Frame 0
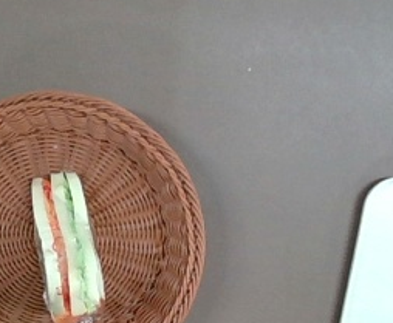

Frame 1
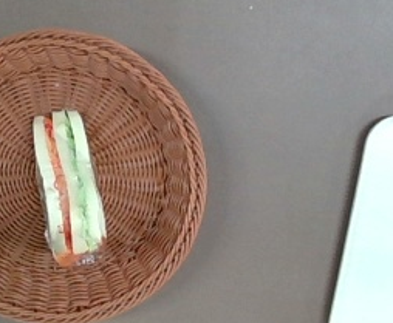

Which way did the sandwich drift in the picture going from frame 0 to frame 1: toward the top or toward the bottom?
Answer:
toward the top
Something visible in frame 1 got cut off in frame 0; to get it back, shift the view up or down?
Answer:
down
